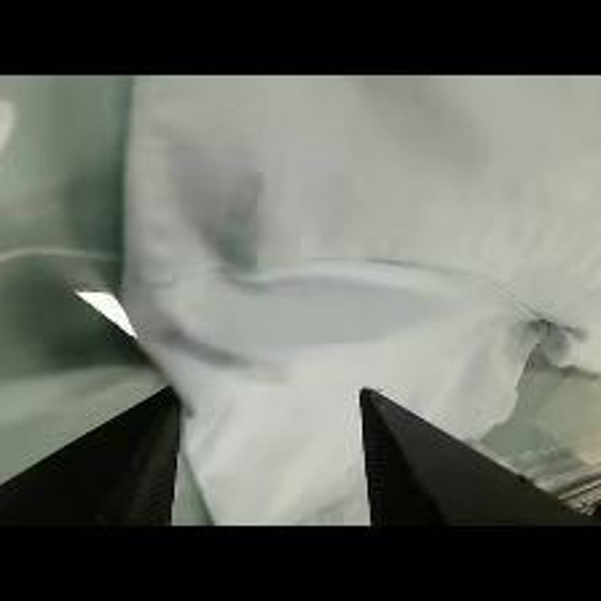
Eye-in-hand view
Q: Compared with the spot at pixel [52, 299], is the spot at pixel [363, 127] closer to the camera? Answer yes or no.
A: no
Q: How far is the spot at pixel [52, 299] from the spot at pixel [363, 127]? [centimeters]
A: Looks like 9.2 cm.
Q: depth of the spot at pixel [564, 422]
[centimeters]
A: Around 45.9 cm.
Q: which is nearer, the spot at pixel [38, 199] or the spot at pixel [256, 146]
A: It looks like the spot at pixel [38, 199] is nearer.
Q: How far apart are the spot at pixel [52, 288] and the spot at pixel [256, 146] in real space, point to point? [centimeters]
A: Somewhere around 5.8 cm.
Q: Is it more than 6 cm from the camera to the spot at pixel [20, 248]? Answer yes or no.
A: yes
